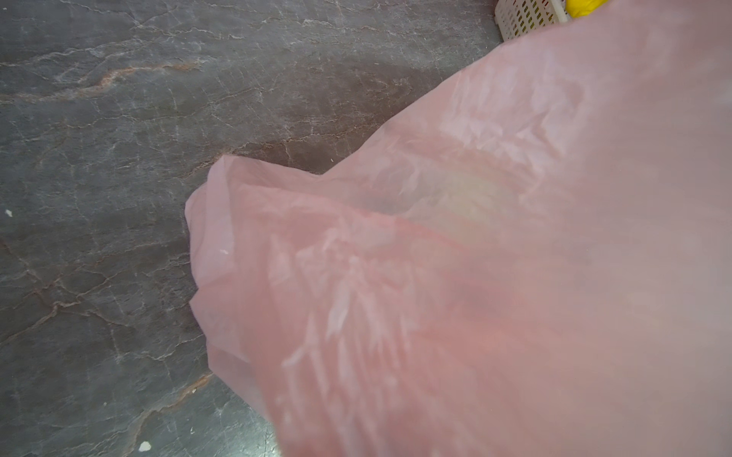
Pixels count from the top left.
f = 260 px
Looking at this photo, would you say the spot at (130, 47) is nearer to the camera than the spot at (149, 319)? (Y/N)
N
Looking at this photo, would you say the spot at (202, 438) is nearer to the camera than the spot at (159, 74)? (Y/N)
Y
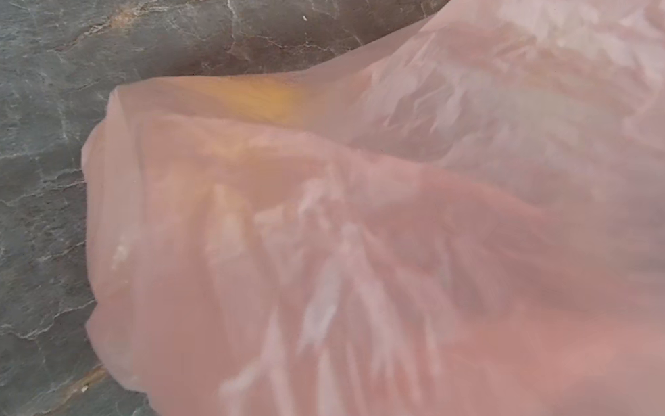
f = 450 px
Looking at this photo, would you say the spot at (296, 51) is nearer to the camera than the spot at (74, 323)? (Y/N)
N
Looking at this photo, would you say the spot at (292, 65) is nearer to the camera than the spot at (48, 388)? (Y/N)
N
